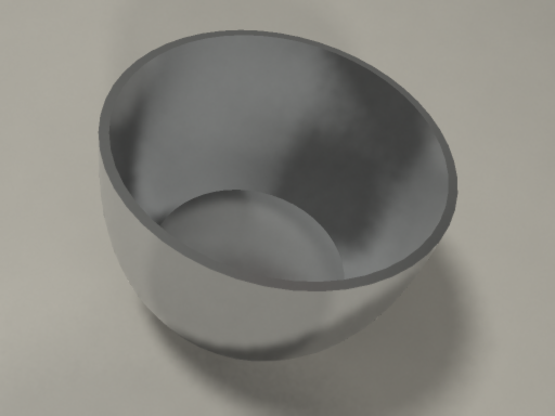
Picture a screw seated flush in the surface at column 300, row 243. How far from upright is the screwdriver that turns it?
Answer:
around 0 deg
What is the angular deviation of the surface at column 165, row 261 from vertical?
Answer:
around 1 deg
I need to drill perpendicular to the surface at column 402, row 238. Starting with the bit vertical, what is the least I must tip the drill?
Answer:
around 79 deg
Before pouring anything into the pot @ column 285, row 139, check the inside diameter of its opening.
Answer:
around 0.150 m
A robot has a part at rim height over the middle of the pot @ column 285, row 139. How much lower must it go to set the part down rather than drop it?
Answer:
around 0.094 m
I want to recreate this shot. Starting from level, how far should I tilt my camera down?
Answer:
around 48 deg
